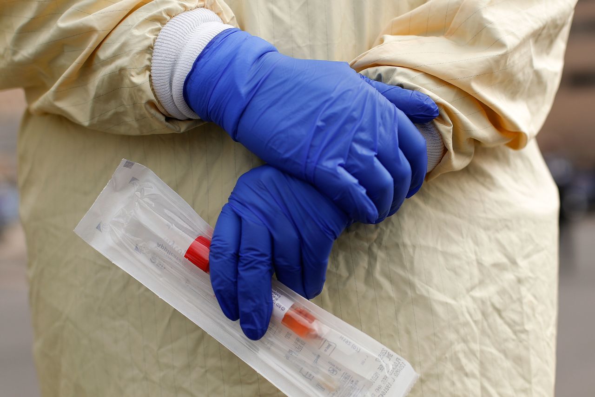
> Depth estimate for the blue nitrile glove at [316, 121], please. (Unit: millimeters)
469 millimeters.
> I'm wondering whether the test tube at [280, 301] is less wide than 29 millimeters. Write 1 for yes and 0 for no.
1
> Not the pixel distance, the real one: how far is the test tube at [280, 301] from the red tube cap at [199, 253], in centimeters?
5 centimeters.
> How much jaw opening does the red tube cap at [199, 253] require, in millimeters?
14 millimeters.
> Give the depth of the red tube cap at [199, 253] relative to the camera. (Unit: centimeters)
49 centimeters.
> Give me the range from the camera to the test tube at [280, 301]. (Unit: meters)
0.49 meters.
